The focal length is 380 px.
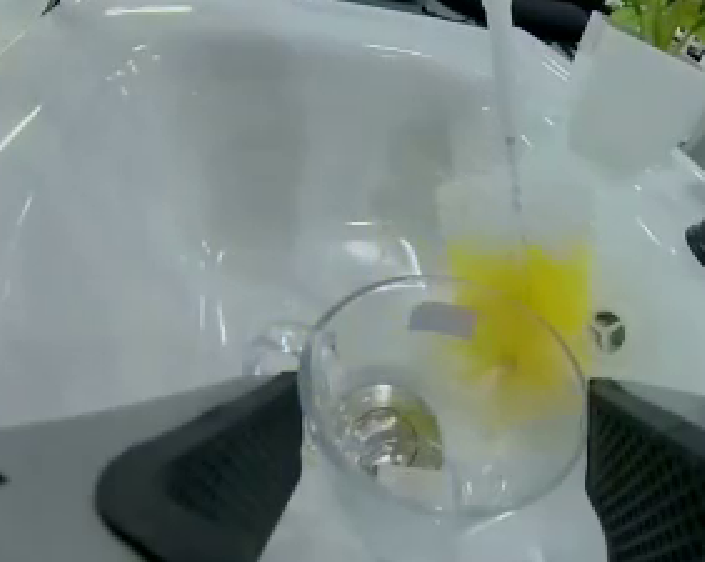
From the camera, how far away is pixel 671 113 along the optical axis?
0.127 metres

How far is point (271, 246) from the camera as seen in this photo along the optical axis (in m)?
0.209

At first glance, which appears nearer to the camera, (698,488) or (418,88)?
(698,488)

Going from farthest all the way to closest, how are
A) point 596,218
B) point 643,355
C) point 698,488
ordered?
point 596,218, point 643,355, point 698,488

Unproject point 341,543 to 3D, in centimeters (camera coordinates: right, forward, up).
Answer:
(-0.8, 13.8, -10.1)

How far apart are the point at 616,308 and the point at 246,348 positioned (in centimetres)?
17.1

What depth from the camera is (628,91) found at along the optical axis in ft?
0.426

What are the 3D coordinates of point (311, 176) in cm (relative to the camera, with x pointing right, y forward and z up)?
(-2.6, 22.3, 6.2)

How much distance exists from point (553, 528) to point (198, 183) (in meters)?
0.232

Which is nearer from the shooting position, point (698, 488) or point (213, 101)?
point (698, 488)

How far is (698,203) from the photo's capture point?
15.2 centimetres

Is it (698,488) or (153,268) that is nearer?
(698,488)

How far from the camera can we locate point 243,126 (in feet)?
0.689

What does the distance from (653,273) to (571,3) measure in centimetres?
106.9

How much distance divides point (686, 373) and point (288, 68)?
26.7cm

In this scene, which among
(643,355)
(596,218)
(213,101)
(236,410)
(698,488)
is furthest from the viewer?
(213,101)

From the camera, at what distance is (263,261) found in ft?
0.676

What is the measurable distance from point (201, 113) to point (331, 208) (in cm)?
9.3

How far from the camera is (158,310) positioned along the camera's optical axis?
0.172m

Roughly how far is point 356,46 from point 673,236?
23.1 cm

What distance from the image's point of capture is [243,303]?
0.195 metres

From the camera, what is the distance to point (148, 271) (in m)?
0.176

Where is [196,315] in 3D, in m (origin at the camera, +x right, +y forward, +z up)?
(-0.074, 0.182, -0.018)
